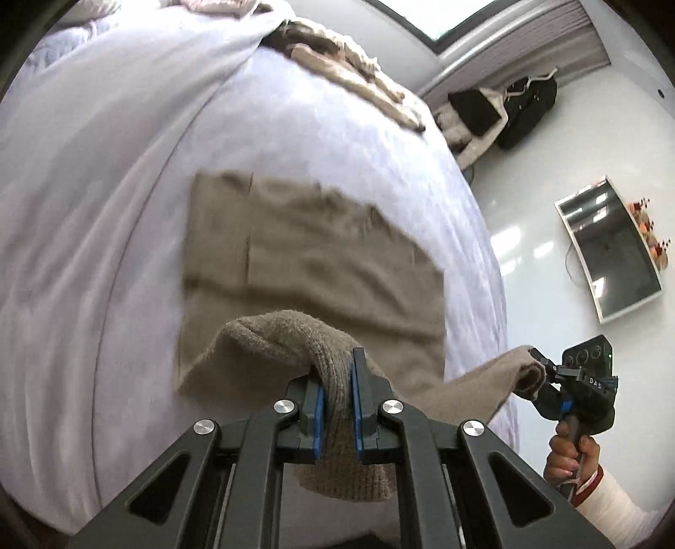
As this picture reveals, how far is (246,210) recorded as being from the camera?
31.9 centimetres

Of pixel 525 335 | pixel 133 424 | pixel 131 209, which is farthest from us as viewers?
pixel 525 335

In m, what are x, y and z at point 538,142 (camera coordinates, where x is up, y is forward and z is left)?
(1.031, 1.218, -1.430)

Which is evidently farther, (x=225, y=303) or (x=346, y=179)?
(x=346, y=179)

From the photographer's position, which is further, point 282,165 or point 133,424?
point 282,165

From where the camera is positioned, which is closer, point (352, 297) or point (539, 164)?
point (352, 297)

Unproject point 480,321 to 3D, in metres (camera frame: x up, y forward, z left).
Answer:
(-0.081, 0.554, -0.340)

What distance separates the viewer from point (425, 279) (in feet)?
1.62

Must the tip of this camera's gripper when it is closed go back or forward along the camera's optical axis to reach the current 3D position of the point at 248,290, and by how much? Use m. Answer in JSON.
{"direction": "forward", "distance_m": 0.151}

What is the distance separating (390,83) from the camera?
857 mm

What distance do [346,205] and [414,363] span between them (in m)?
0.29

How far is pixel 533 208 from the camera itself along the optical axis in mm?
1263

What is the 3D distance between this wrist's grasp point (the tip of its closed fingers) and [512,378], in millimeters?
171

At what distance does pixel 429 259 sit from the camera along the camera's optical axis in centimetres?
52.5

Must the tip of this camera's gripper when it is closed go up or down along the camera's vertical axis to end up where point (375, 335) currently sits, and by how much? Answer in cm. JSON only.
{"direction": "down", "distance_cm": 3.5}

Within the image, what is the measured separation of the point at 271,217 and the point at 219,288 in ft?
0.42

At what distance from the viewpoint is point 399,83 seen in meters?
1.37

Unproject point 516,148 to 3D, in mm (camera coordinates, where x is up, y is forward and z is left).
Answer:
(1032, 1387, -1318)

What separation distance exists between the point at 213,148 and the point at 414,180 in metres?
0.51

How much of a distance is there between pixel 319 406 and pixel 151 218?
299 mm

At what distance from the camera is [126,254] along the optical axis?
0.22 metres

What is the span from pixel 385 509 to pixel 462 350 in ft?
1.12

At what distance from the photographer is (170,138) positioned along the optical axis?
27.6 centimetres

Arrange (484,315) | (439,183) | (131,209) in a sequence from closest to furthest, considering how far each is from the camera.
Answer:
(131,209)
(484,315)
(439,183)

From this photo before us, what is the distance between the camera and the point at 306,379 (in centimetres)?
10.0

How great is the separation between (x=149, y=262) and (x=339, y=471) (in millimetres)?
272

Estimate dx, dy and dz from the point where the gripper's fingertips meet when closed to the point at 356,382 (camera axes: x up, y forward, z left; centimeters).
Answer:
(-0.1, -3.8, -0.7)
